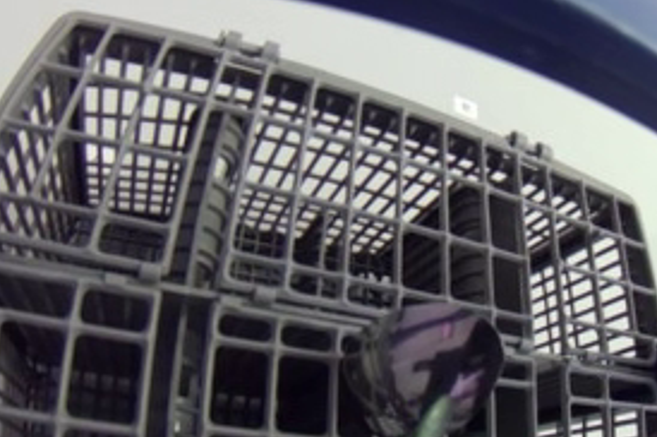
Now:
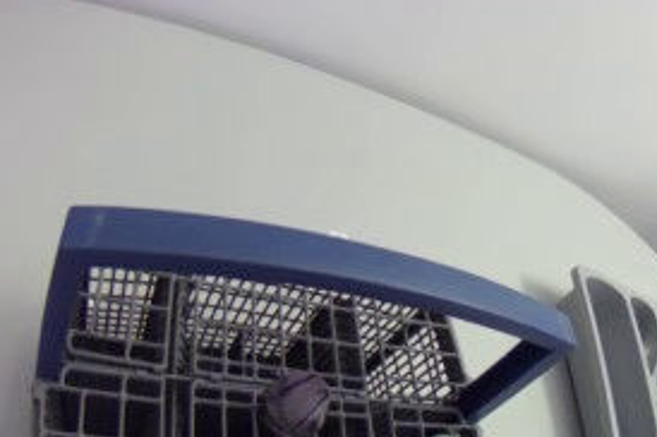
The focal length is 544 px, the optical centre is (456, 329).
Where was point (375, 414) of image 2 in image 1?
[542, 382]
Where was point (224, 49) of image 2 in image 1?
out of view
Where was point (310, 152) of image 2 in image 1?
hidden
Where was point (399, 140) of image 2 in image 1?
hidden
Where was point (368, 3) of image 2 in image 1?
out of view
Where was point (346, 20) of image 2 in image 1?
out of view
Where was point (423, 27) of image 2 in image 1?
out of view
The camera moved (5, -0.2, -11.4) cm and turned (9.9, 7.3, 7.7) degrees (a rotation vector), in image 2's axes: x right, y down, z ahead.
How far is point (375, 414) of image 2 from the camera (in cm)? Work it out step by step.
Match in image 1: (542, 382)
Lens distortion: small
Without the rotation = (542, 382) rotated by (-9.9, -7.3, -7.7) degrees = (486, 470)
Disparity in x = 486 - 375 = 111 px
Pixels from centre = 486 - 456 = 30 px
Depth = (focal length * move right - pixels from centre * move ahead) / disparity = (544 * 5 - 30 * (-11.4)) / 111 = (2720 - (-342)) / 111 = 3062 / 111 = 27.6 cm
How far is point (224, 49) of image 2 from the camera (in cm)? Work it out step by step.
Match in image 1: out of view, so can't triangulate
Depth by eye ≈ 50.9 cm
